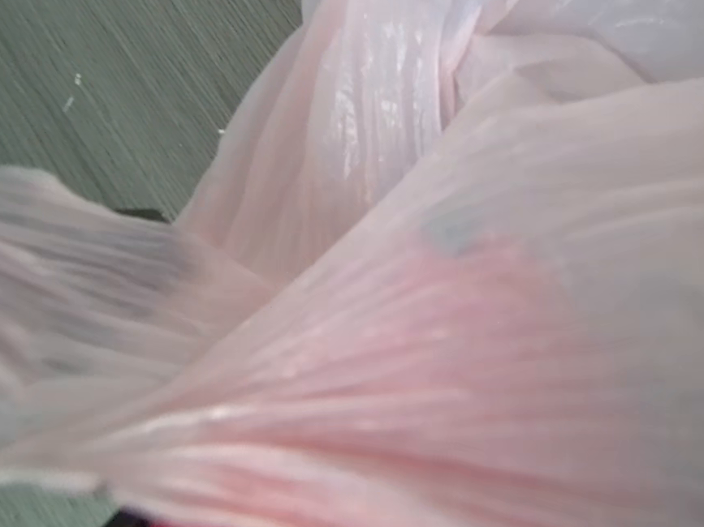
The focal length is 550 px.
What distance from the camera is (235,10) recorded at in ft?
0.807

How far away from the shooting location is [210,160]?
24.9cm

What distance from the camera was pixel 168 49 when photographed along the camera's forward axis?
0.252 meters

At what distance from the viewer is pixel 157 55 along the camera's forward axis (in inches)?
9.96

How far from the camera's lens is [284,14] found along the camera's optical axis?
242mm

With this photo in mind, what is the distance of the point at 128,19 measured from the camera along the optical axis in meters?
0.255

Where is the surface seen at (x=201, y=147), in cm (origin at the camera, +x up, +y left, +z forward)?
(4.9, 6.5, 25.0)

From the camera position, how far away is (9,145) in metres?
0.264

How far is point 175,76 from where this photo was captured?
0.252 m

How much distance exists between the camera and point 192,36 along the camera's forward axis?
25.0cm
